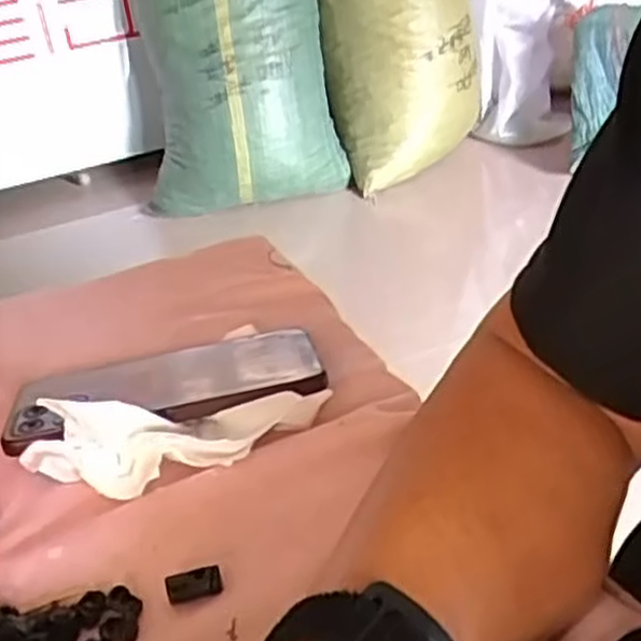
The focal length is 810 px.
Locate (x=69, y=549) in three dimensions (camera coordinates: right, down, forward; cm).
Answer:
(-10.7, 9.8, 34.8)

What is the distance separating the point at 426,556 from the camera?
0.886ft

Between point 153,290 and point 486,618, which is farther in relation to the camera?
point 153,290

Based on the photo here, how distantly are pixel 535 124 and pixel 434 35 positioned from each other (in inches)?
15.49

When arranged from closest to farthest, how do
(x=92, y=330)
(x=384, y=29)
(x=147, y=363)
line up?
(x=147, y=363), (x=92, y=330), (x=384, y=29)

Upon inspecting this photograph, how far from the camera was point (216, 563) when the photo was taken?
1.130 feet

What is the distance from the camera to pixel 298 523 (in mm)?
358

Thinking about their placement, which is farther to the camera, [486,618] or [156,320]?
[156,320]

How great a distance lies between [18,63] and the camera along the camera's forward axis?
5.946ft

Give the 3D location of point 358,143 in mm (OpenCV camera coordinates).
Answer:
(82, -387, 1777)

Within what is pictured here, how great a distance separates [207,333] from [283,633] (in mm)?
264

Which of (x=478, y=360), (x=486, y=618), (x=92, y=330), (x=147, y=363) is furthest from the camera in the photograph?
(x=92, y=330)

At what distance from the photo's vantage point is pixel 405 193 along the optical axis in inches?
71.14

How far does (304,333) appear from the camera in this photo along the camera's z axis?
47.2cm

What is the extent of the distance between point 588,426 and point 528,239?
1850 millimetres

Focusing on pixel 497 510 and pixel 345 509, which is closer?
pixel 497 510

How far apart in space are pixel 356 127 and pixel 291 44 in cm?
23.2

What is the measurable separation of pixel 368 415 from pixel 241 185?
4.501 feet

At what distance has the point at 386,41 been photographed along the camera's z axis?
1.683 m

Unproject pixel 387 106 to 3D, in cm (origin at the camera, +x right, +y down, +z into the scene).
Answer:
(14.2, -45.6, 172.4)

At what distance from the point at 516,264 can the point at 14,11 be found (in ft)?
4.288

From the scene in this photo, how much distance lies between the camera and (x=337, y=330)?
48.4 cm

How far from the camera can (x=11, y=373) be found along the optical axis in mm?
473
